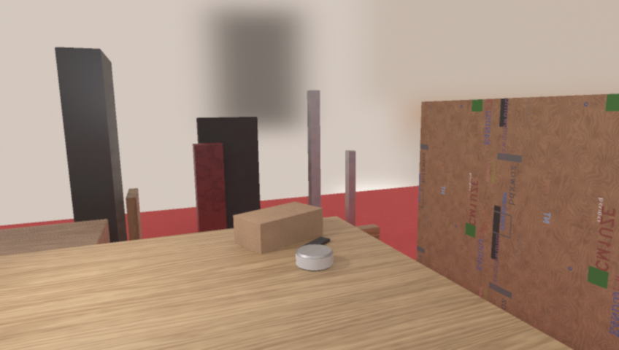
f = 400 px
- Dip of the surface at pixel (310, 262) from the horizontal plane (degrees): 90 deg
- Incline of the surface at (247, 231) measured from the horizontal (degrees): 90 deg
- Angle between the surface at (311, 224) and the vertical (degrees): 0 deg
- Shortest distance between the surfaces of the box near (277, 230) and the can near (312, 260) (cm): 9.8 centimetres
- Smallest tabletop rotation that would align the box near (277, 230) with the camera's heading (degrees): 46 deg
